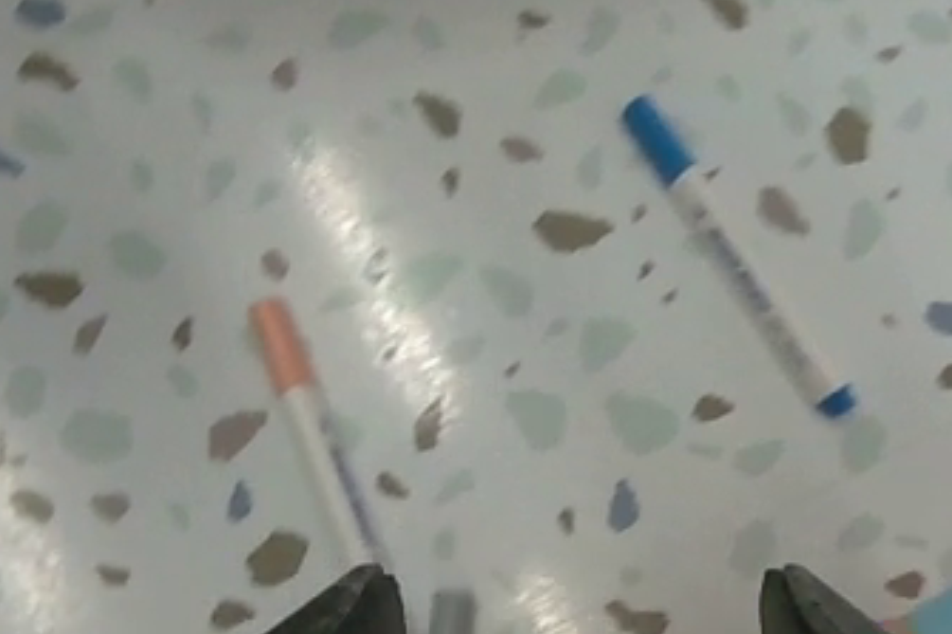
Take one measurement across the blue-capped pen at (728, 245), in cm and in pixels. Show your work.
Actual size ≈ 12.3 cm
Endpoints: (634, 103), (842, 416)
Apparent size = √((842 − 634)² + (416 − 103)²) = 376 px
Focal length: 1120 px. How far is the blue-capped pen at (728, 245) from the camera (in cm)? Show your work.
Depth = focal length × actual size ÷ apparent size = 1120 × 12.3 ÷ 376 = 36.6 cm
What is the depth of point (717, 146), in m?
0.376
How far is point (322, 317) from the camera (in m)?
0.351
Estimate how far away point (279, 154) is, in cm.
36.1
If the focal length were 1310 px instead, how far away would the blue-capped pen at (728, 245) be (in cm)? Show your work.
Depth = focal length × actual size ÷ apparent size = 1310 × 12.3 ÷ 376 = 42.9 cm
